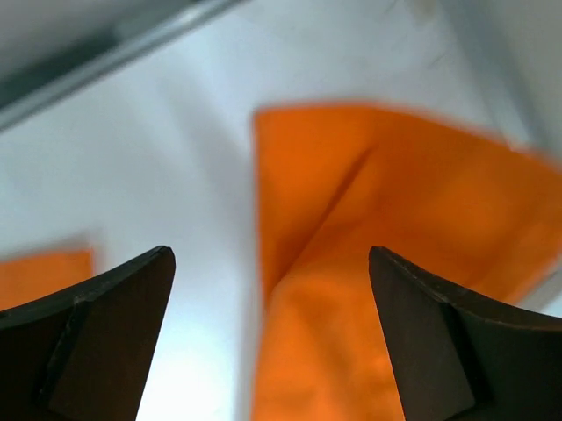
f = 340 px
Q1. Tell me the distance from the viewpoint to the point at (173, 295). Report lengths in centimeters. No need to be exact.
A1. Around 25 centimetres.

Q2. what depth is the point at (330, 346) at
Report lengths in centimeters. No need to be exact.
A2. The depth is 27 centimetres.

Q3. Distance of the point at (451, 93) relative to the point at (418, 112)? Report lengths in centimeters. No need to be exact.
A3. I get 3 centimetres.

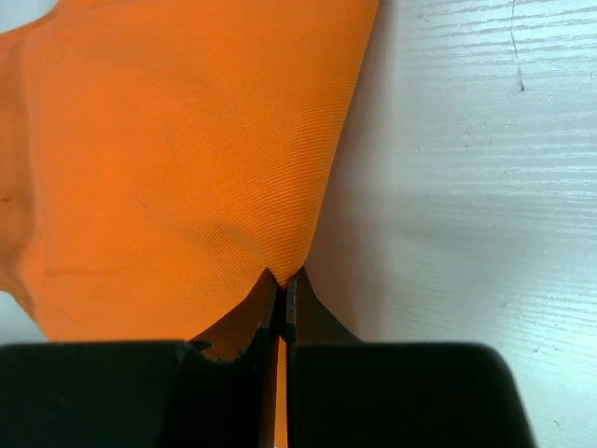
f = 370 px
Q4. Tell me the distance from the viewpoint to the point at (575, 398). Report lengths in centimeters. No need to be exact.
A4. Around 17 centimetres.

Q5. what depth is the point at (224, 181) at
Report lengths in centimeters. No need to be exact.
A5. The depth is 17 centimetres.

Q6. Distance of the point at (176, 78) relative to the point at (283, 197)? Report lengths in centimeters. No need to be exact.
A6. I get 11 centimetres.

